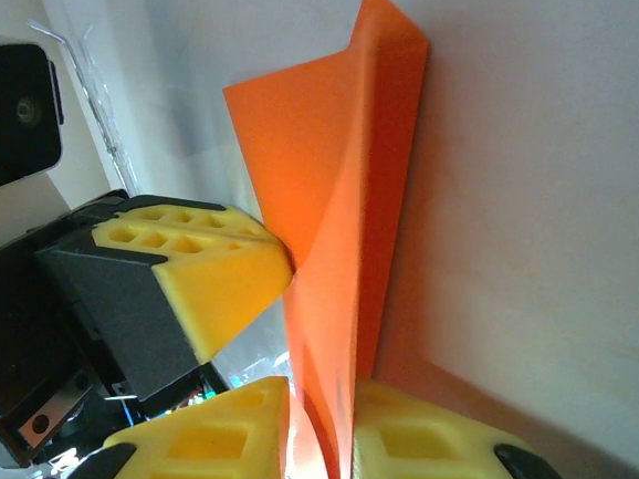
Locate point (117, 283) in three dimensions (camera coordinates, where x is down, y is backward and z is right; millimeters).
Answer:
(13, -125, -59)

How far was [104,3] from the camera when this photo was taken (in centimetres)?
23.7

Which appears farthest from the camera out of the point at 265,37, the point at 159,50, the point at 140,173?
the point at 140,173

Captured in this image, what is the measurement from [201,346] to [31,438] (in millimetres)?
66

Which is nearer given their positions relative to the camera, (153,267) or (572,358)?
(572,358)

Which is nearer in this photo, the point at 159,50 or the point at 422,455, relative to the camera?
the point at 422,455

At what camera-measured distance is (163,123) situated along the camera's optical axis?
0.727 feet

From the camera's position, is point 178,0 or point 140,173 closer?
point 178,0

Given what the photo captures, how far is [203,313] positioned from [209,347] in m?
0.01

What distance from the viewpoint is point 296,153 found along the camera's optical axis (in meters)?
0.11

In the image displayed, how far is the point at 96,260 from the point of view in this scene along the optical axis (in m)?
0.12

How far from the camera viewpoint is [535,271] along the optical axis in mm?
65

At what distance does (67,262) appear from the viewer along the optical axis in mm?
126

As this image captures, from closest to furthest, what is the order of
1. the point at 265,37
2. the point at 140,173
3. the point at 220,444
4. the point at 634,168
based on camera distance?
the point at 634,168, the point at 220,444, the point at 265,37, the point at 140,173

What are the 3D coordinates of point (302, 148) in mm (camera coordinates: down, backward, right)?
(-22, -105, -4)

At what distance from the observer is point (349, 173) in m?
0.09

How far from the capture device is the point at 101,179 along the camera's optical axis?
61.6 cm

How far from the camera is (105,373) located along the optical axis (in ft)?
0.51

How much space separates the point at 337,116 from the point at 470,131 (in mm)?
30

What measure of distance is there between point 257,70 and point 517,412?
0.10m

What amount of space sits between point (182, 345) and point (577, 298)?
10.6cm

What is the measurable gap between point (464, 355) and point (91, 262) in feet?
0.34

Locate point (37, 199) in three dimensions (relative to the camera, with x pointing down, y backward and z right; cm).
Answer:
(-1.4, -15.3, -10.2)
